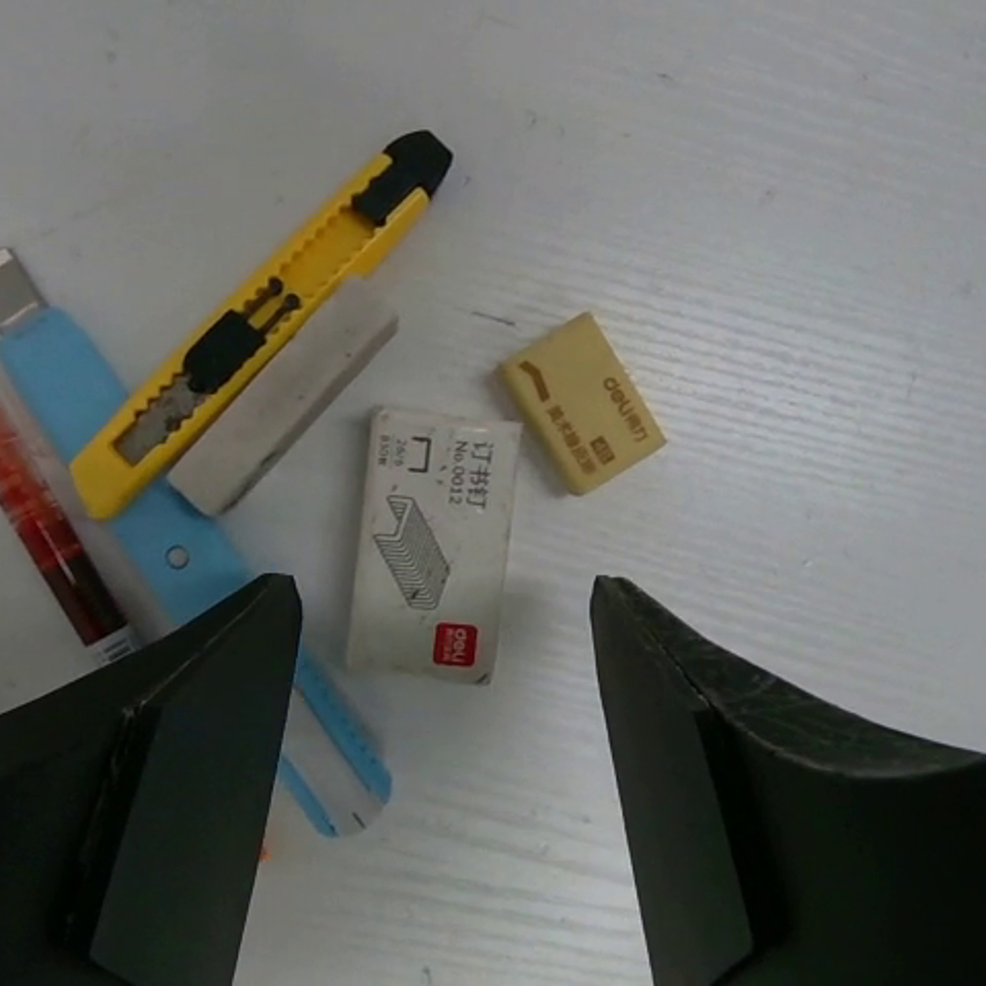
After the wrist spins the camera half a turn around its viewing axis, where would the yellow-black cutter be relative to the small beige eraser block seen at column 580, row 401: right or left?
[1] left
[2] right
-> [2]
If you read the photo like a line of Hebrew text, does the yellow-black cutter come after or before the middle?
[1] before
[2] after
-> [2]
